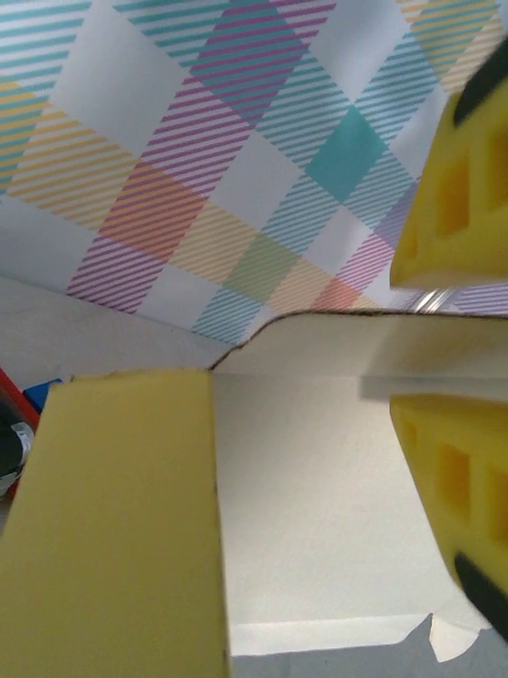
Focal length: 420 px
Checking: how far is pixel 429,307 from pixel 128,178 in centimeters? 60.8 centimeters
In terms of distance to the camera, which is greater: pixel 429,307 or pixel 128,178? pixel 429,307
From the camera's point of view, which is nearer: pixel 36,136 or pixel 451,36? pixel 36,136
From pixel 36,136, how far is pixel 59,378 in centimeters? 20.5 centimeters
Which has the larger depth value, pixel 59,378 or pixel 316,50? pixel 316,50
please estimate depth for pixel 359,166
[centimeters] 52.7 centimeters
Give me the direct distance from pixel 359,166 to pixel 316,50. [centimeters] 15.5 centimeters
